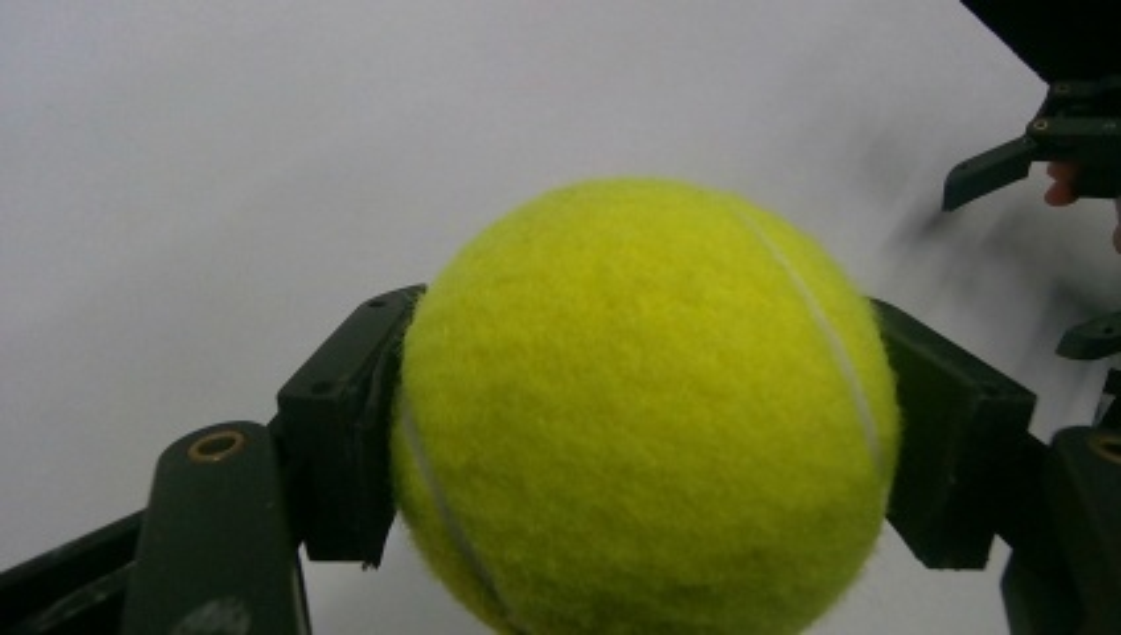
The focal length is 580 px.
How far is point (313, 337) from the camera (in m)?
0.197
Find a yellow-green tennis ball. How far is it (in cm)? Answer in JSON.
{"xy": [649, 424], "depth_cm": 5.2}
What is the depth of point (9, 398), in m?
0.167
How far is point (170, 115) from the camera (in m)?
0.205
